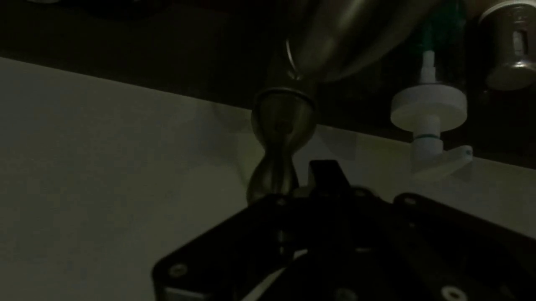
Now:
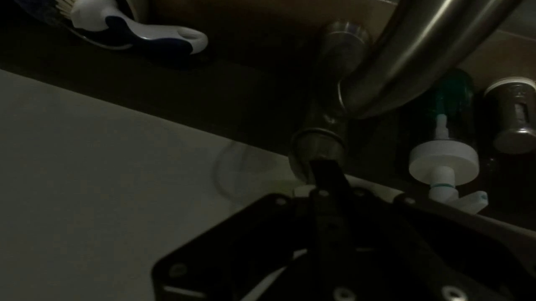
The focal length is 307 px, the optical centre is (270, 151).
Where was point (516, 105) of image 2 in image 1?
[514, 33]
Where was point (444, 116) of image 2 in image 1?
[431, 53]
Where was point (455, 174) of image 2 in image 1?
[441, 121]
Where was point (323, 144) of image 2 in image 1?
[288, 106]
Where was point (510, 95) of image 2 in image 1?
[509, 20]
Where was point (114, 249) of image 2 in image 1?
[87, 228]
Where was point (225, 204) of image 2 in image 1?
[198, 170]
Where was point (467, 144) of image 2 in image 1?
[456, 87]
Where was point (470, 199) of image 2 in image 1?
[454, 153]
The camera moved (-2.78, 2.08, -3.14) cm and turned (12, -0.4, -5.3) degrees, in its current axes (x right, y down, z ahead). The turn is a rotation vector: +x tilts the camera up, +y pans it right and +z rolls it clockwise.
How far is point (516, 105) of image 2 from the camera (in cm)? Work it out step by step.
In image 1: (514, 33)
Lens distortion: small
Without the rotation = (514, 33) rotated by (-12, 0.4, 5.3) degrees = (512, 123)
Shift in y = 123 - 105 = 18 px
Pixels from centre = 123 - 151 = -28 px
Depth = (focal length * move down - pixels from centre * move ahead) / shift = (307 * 2.08 - (-28) * (-3.14)) / 18 = (638.56 - 87.92) / 18 = 550.64 / 18 = 30.6 cm
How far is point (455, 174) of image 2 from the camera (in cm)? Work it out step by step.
In image 1: (441, 121)
Lens distortion: small
Without the rotation = (441, 121) rotated by (-12, 0.4, 5.3) degrees = (444, 202)
Shift in y = 202 - 174 = 28 px
Pixels from centre = 202 - 151 = 51 px
Depth = (focal length * move down - pixels from centre * move ahead) / shift = (307 * 2.08 - 51 * (-3.14)) / 28 = (638.56 - (-160.14)) / 28 = 798.7 / 28 = 28.5 cm
